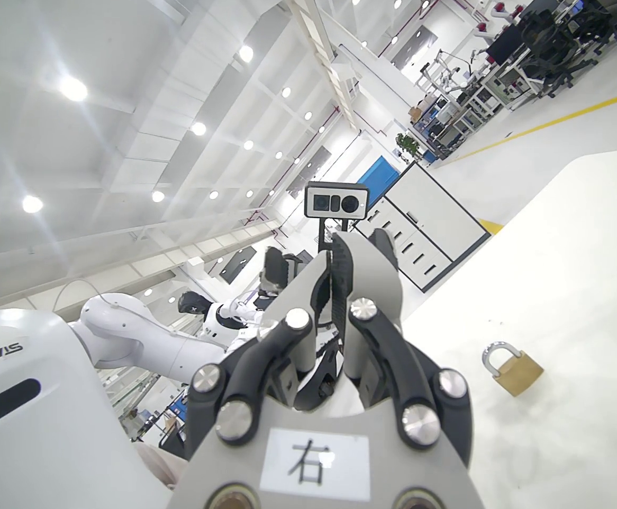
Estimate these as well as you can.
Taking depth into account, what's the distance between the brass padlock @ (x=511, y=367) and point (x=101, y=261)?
The distance is about 17.9 ft.
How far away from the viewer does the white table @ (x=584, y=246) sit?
1.0 ft or so.
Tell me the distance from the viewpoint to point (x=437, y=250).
About 6.9 ft from the camera.
